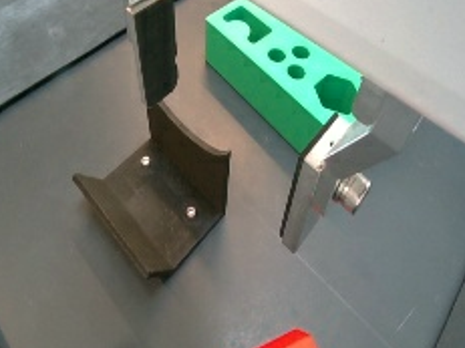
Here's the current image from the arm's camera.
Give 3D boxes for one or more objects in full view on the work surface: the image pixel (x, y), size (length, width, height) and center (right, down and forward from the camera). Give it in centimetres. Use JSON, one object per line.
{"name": "black plastic bracket", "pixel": [170, 194], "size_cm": [11.8, 10.5, 6.1], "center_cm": [-8.3, 2.0, 31.3]}

